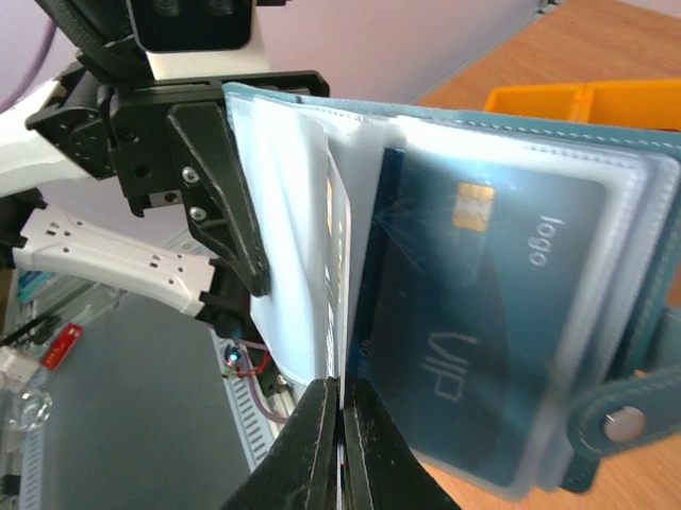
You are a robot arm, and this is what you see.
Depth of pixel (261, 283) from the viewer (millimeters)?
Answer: Its depth is about 146 millimeters.
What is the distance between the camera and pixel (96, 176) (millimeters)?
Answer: Around 295 millimeters.
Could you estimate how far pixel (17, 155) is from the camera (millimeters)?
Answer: Pixel (17, 155) sits about 295 millimeters away.
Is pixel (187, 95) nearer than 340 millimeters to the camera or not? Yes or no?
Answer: Yes
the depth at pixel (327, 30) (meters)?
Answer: Pixel (327, 30) sits about 0.680 meters away.
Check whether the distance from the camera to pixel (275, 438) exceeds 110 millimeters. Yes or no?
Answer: No
